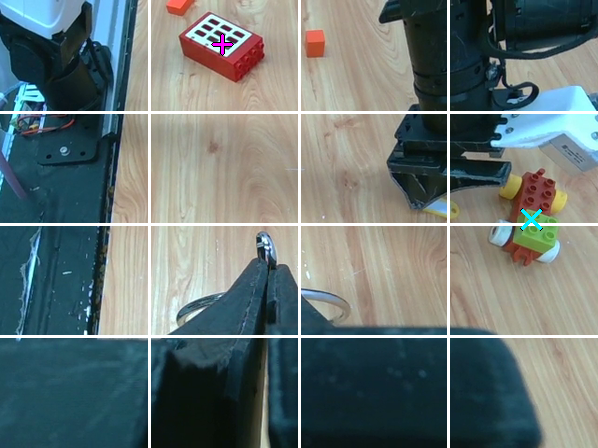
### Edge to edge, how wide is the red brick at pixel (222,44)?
6.8 cm.

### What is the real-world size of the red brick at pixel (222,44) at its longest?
10.4 cm.

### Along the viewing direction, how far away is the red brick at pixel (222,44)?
53.1 cm.

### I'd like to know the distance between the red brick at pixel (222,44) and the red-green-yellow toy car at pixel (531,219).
42.5 cm.

